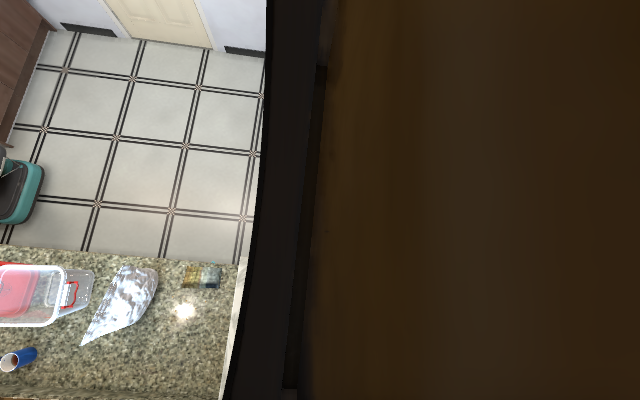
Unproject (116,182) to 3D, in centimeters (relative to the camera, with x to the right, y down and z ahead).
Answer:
(-178.3, -15.3, 231.5)

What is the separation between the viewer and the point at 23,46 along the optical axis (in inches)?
90.25

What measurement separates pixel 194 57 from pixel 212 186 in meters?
1.360

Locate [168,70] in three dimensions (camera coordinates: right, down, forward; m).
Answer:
(-1.484, -1.269, 2.587)

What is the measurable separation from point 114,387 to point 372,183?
5.541 feet

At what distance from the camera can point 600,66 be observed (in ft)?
0.360

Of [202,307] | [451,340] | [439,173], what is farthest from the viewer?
[202,307]

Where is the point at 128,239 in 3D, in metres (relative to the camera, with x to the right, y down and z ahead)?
(-1.612, 0.332, 2.223)

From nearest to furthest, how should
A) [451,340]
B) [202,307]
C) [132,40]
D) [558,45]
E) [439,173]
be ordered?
[558,45] < [451,340] < [439,173] < [202,307] < [132,40]

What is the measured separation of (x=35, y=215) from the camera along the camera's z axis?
2199 mm

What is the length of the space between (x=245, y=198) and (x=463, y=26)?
231.0 centimetres

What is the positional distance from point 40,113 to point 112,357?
240.5cm

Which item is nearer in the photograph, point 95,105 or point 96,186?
point 96,186

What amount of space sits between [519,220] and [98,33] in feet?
12.180

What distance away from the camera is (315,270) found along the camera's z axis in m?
1.501

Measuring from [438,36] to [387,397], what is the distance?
38.5 cm

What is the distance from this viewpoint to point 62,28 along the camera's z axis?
257.2 centimetres

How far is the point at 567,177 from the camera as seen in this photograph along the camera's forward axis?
0.389 ft

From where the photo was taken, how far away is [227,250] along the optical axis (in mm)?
2275

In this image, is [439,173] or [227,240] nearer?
[439,173]

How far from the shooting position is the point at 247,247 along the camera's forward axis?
2.295 metres

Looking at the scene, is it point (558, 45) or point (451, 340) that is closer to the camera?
point (558, 45)

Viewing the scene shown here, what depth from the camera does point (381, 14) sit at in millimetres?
523
